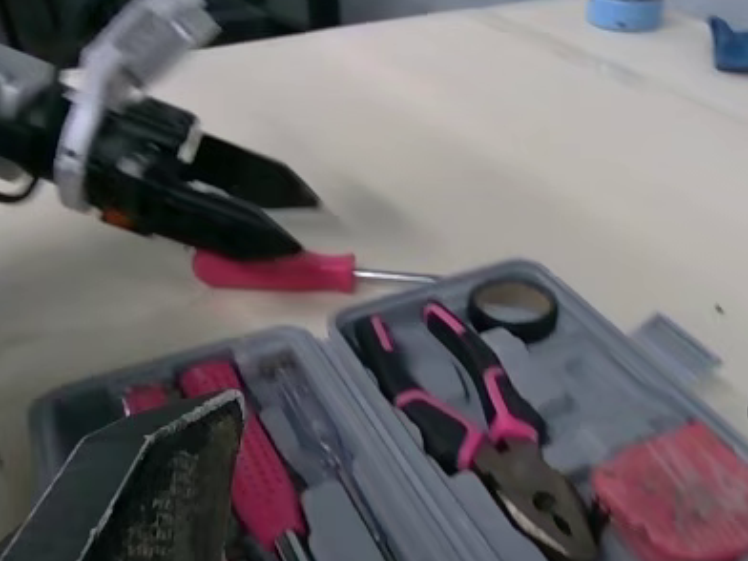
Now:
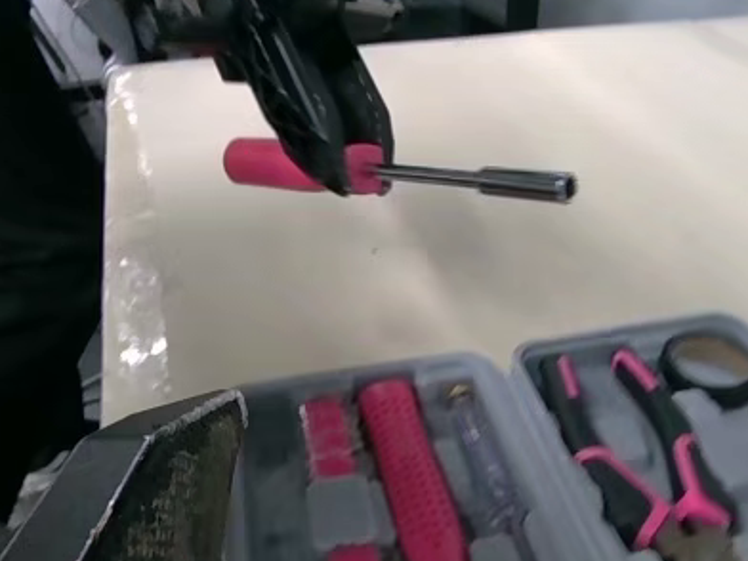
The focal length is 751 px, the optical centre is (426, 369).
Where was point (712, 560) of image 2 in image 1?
[525, 469]
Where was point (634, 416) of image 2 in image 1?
[447, 360]
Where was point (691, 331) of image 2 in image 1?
[493, 278]
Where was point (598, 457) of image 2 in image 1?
[415, 400]
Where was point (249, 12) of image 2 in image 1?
moved
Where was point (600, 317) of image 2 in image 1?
[411, 280]
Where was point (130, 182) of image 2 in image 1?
out of view
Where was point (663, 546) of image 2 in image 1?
[479, 466]
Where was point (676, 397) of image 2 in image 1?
[483, 337]
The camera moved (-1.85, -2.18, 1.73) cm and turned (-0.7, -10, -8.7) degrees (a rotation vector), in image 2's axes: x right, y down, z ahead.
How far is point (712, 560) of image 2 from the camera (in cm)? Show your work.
In image 1: (525, 469)
Lens distortion: small
With the camera's turn undone = (525, 469) rotated by (0.7, 10, 8.7) degrees = (646, 488)
Disparity in y = 488 - 560 = -72 px
Pixels from centre = 488 - 369 = 119 px
Depth = (focal length * move down - pixels from centre * move ahead) / disparity = (751 * (-2.18) - 119 * 1.73) / (-72) = (-1637.18 - 205.87) / (-72) = -1843.05 / (-72) = 25.6 cm
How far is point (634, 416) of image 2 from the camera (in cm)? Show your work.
In image 1: (447, 360)
Lens distortion: small
With the camera's turn undone = (447, 360) rotated by (0.7, 10, 8.7) degrees = (582, 364)
Disparity in x = 582 - 634 = -52 px
Pixels from centre = 582 - 426 = 156 px
Depth = (focal length * move right - pixels from centre * move ahead) / disparity = (751 * (-1.85) - 156 * 1.73) / (-52) = (-1389.35 - 269.88) / (-52) = -1659.23 / (-52) = 31.9 cm
